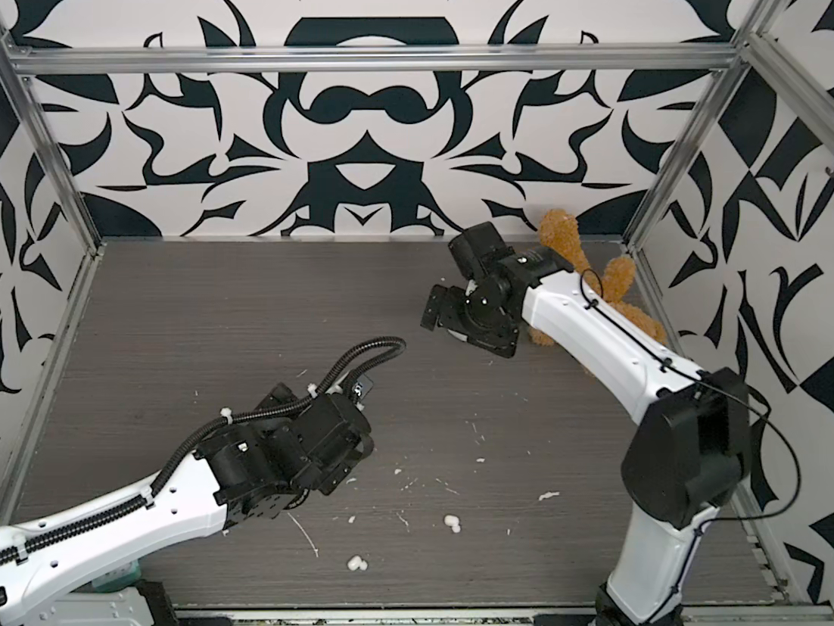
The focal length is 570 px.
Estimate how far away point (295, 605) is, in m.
0.80
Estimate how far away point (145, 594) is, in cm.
66.0
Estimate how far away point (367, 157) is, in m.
1.13
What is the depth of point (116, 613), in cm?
59.5
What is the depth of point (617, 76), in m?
1.01
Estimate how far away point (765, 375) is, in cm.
91.1
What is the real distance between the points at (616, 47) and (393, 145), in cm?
41.1
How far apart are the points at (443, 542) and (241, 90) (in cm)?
82.0
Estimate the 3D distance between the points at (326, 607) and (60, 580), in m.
0.47
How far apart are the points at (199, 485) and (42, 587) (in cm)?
13.4
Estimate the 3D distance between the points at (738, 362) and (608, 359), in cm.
59.3
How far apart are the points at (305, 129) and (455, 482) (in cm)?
67.9
